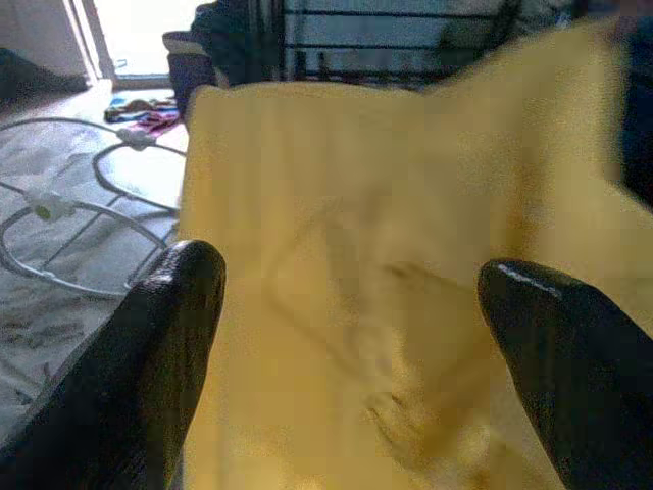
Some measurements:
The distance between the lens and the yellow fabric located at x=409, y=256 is 247 millimetres.
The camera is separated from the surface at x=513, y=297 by 87 millimetres.
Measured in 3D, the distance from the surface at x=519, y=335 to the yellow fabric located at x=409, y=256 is 163 millimetres.
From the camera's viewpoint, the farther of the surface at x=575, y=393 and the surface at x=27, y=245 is the surface at x=27, y=245.
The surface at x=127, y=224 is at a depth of 929 millimetres.
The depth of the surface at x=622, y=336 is 63 millimetres.
